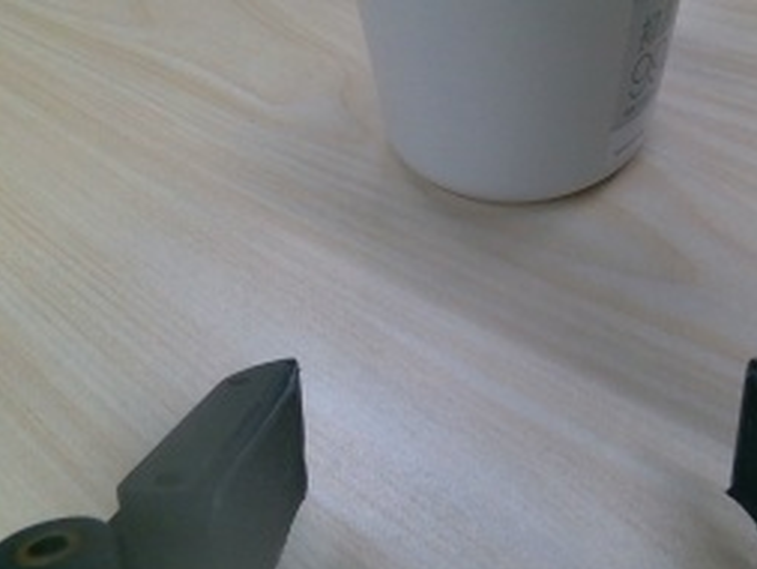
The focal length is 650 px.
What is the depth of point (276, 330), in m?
0.147
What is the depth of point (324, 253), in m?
0.158
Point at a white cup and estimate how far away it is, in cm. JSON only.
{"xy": [519, 82], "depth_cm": 12.9}
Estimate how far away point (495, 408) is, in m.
0.132
